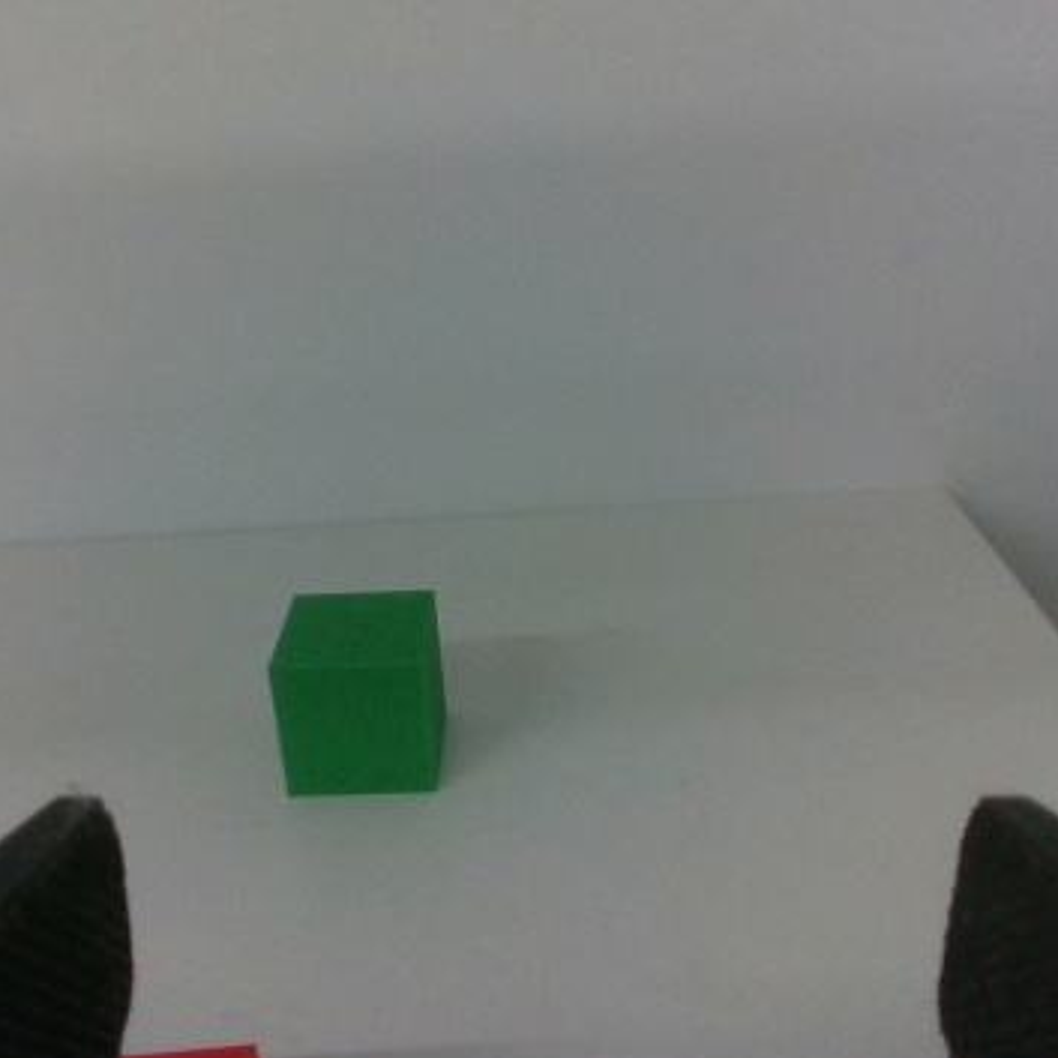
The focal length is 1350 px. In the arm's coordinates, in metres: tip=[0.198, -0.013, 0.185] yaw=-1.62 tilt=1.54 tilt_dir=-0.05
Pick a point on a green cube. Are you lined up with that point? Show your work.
Green cube: pixel (355, 696)
Going straight down, the gripper lands: below the image
Gap right in the image ≈ -0.052 m
Gap up in the image ≈ 0.286 m
Image right, in the arm's axes = (cos(yaw), sin(yaw)) = (cos(-1.62), sin(-1.62)) = (-0.049, -0.999)
Image up, in the arm's axes = (-sin(yaw), cos(yaw)) = (0.999, -0.049)
Move = gap right * image right + gap up * image up = -0.052 * (-0.049, -0.999) + 0.286 * (0.999, -0.049) = (0.288, 0.038) m
Target = tip + move = (0.198, -0.013) + (0.288, 0.038) = (0.486, 0.025) m
Distance to move = sqrt(0.288^2 + 0.038^2) = 0.290 m
Lined up (within 0.02 m)? 0.290 >= 0.02, so no
